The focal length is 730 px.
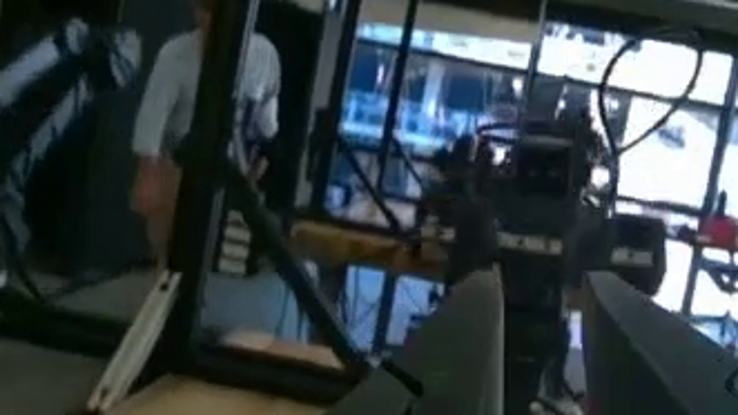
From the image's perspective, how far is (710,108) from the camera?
448.3 cm

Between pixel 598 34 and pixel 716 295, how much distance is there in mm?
1892

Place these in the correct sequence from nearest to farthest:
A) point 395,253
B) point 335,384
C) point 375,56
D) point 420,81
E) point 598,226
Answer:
point 598,226
point 335,384
point 395,253
point 375,56
point 420,81

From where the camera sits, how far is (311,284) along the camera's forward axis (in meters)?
0.786

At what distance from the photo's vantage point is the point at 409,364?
7.6cm

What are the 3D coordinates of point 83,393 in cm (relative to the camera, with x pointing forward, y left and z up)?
(73.5, 26.2, -17.4)

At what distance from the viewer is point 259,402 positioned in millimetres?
765

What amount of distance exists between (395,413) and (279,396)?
75.3cm

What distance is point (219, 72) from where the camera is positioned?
76.4 cm

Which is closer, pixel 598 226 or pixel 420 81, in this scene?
pixel 598 226

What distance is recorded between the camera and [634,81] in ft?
15.076

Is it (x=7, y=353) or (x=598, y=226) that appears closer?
(x=598, y=226)

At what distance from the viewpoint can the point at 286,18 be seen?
408.2cm

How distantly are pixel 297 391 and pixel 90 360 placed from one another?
0.224 m

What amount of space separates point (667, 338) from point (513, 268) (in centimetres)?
44.3

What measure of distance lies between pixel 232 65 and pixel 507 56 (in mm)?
4288

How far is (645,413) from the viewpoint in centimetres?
7.5

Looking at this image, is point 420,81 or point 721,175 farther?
point 420,81

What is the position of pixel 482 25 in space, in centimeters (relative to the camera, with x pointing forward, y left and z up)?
(486.9, -78.4, 124.0)

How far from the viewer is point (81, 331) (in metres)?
0.848

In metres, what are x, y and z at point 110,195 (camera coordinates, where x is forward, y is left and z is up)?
(3.352, 1.093, 0.056)

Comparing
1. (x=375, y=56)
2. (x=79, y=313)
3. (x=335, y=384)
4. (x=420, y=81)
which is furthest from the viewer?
(x=420, y=81)

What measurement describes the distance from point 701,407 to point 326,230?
5.842ft
